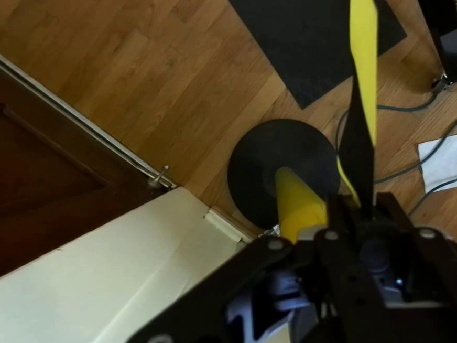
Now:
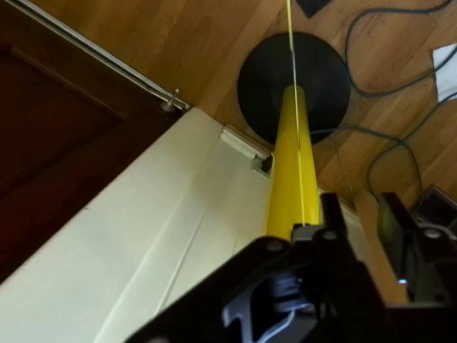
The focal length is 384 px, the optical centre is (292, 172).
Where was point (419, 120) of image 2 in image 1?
[408, 210]
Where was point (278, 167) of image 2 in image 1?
[289, 202]
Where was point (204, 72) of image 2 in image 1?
[196, 152]
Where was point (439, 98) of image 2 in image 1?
[426, 189]
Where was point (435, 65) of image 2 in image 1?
[420, 158]
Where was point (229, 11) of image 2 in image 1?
[226, 97]
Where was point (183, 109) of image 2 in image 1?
[169, 187]
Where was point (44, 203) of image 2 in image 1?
[9, 242]
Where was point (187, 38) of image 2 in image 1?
[183, 119]
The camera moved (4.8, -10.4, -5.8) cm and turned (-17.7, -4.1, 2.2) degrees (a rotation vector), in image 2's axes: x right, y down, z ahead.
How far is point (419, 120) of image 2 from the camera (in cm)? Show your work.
Same point in image 1: (408, 210)
Lens distortion: small
Without the rotation = (408, 210) rotated by (17.7, 4.1, -2.2) degrees = (441, 84)
Parallax in y = 84 - 120 = -36 px
Pixels from centre = 84 - 172 = -88 px
Depth = (focal length × move down - pixels from centre × move ahead) / parallax = (384 × (-10.4) - (-88) × (-5.8)) / (-36) = (-3993.6 - 510.4) / (-36) = -4504 / (-36) = 125.1 cm
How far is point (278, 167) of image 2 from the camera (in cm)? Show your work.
Same point in image 1: (289, 202)
Lens distortion: small
Without the rotation = (289, 202) rotated by (17.7, 4.1, -2.2) degrees = (316, 81)
Parallax in y = 81 - 167 = -86 px
Pixels from centre = 81 - 172 = -91 px
Depth = (focal length × move down - pixels from centre × move ahead) / parallax = (384 × (-10.4) - (-91) × (-5.8)) / (-86) = (-3993.6 - 527.8) / (-86) = -4521.4 / (-86) = 52.6 cm
